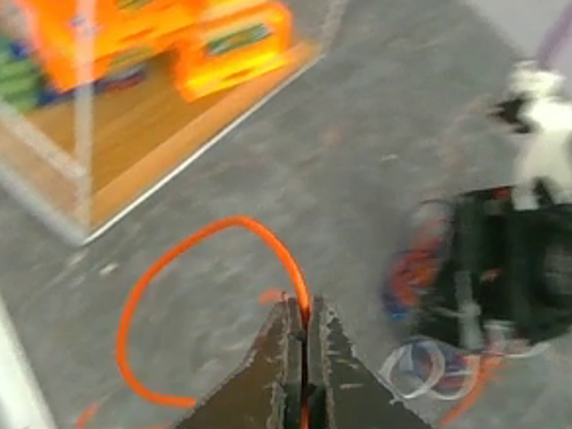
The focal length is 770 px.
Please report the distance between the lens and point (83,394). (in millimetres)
I'd say 505 millimetres.
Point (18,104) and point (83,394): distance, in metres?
Close to 0.230 metres.
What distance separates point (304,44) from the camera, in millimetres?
The depth is 720 millimetres.
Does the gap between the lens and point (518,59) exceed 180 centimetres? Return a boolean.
False
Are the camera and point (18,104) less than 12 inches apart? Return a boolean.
False
